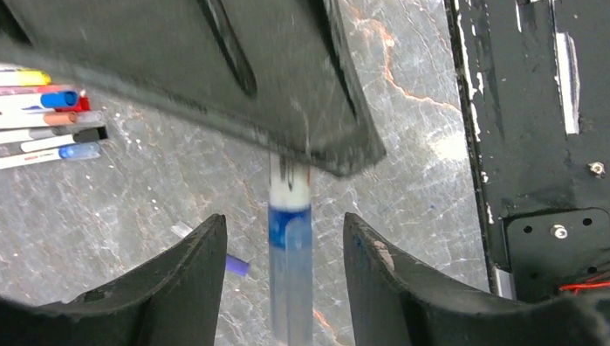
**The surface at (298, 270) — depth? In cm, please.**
Somewhere near 10.0 centimetres.

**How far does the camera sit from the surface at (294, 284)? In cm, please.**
I'd say 10.0 centimetres.

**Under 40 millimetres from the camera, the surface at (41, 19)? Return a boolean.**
false

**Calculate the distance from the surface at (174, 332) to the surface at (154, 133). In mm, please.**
Approximately 305 millimetres.

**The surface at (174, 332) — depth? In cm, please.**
About 7.8 centimetres from the camera.

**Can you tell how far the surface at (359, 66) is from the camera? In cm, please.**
It's about 30.2 centimetres away.

